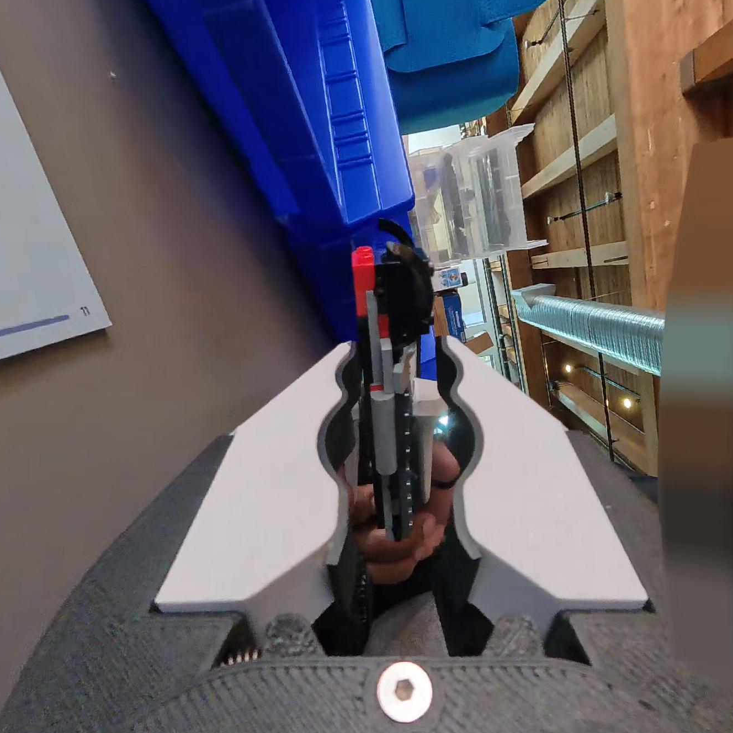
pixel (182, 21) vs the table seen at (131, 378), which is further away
Pixel (182, 21).
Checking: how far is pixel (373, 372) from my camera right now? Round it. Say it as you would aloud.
Fifteen centimetres.
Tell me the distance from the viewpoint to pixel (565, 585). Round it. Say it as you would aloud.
Six centimetres.
